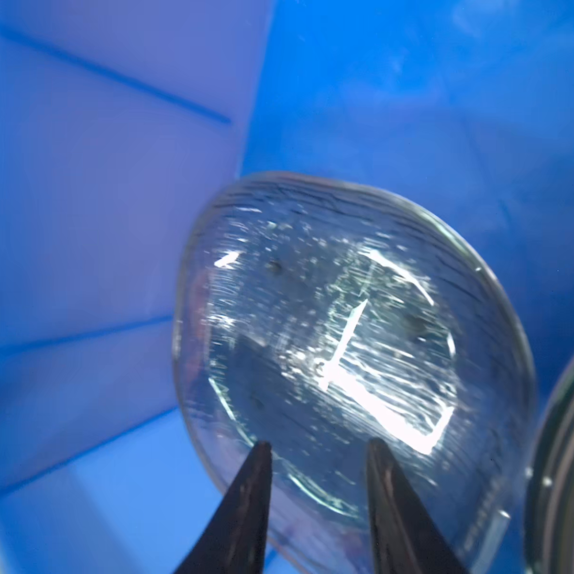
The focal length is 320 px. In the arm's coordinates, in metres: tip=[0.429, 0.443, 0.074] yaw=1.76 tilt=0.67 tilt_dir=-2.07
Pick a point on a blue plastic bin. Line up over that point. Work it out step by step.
Blue plastic bin: pixel (572, 124)
Going straight down, the gripper lands at: (373, 395)
Gap right in the picture ≈ 0.062 m
Gap up in the picture ≈ 0.092 m
Picture right, in the arm's axes = (cos(yaw), sin(yaw)) = (cos(1.76), sin(1.76)) = (-0.188, 0.982)
Picture up, in the arm's axes = (-sin(yaw), cos(yaw)) = (-0.982, -0.188)
Move = gap right × picture right + gap up × picture up = 0.062 × (-0.188, 0.982) + 0.092 × (-0.982, -0.188) = (-0.102, 0.044) m
Goal = tip + move = (0.429, 0.443) + (-0.102, 0.044) = (0.327, 0.487) m
Distance to move = √((-0.102)² + 0.044²) = 0.111 m
Lined up to begin with (within 0.02 m)? 0.111 ≥ 0.02, so no
